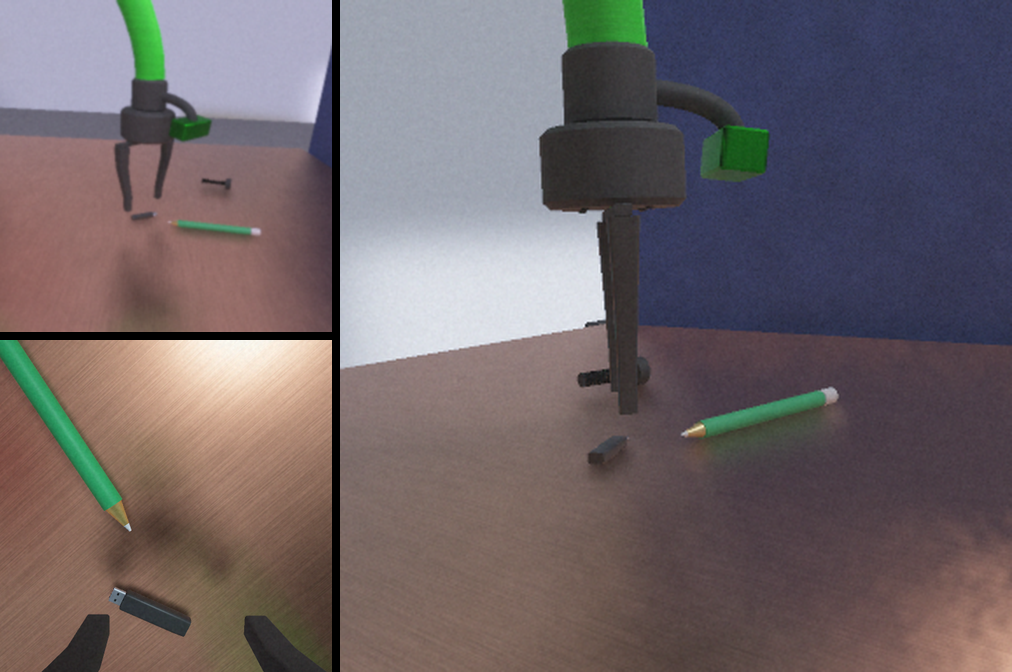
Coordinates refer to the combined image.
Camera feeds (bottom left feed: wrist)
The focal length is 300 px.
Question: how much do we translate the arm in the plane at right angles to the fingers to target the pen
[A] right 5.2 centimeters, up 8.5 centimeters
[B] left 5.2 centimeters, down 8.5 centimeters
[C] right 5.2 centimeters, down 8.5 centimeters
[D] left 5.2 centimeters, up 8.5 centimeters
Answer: D

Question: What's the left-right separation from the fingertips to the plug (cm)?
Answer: left 1.1 centimeters

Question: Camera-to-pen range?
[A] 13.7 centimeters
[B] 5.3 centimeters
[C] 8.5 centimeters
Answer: A

